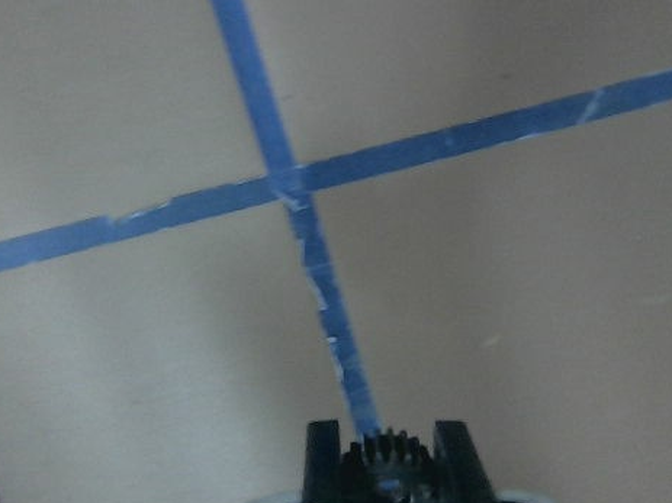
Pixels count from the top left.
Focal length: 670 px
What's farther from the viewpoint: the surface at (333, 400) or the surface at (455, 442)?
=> The more distant is the surface at (333, 400).
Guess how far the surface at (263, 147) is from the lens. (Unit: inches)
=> The camera is 8.8 in from the surface at (263, 147).
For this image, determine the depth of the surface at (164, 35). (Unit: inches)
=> It's about 8.4 in away.
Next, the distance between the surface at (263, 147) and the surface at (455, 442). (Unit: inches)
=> That's roughly 4.7 in.
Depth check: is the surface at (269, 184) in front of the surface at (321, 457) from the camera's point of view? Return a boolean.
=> False
